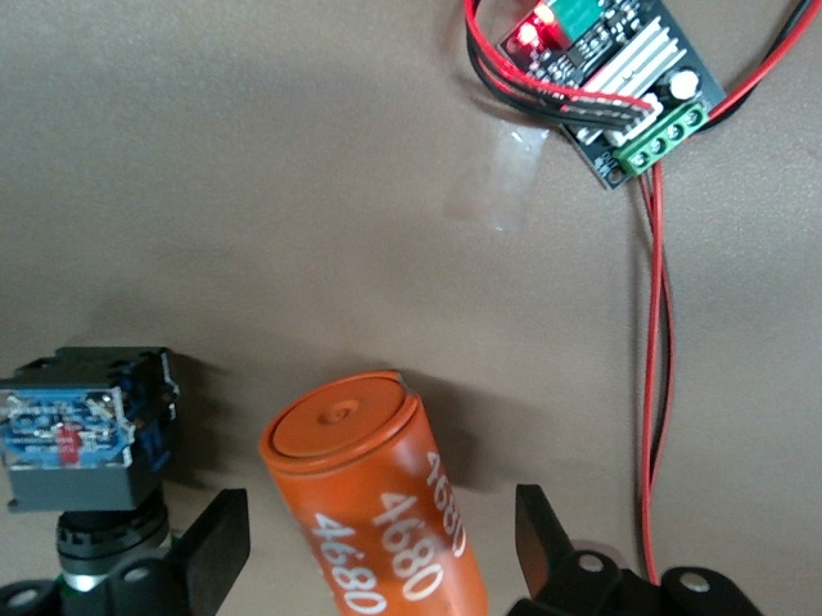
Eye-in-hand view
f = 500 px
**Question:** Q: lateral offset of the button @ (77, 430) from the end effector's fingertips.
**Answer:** 3.1 in left.

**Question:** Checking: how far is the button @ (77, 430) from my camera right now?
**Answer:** 5.2 in.

